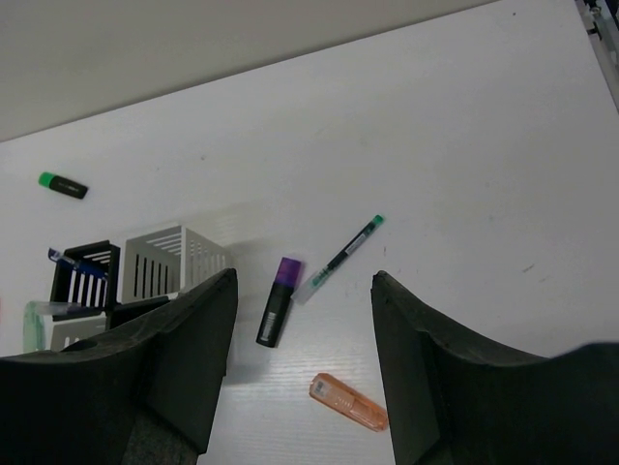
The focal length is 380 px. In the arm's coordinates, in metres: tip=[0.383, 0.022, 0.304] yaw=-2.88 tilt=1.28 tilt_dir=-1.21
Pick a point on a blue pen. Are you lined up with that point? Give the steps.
Blue pen: pixel (54, 256)
Where the gripper would land, going straight down: (401, 346)
Error right in the picture ≈ -0.376 m
Error up in the picture ≈ 0.099 m
Picture right, in the arm's axes = (cos(yaw), sin(yaw)) = (cos(-2.88), sin(-2.88)) = (-0.966, -0.259)
Picture up, in the arm's axes = (-sin(yaw), cos(yaw)) = (0.259, -0.966)
Move = error right · picture right + error up · picture up = -0.376 · (-0.966, -0.259) + 0.099 · (0.259, -0.966) = (0.389, 0.002) m
Goal = tip + move = (0.383, 0.022) + (0.389, 0.002) = (0.772, 0.024) m
Distance to move = √(0.389² + 0.002²) = 0.389 m
Lined up (within 0.02 m)? 0.389 ≥ 0.02, so no
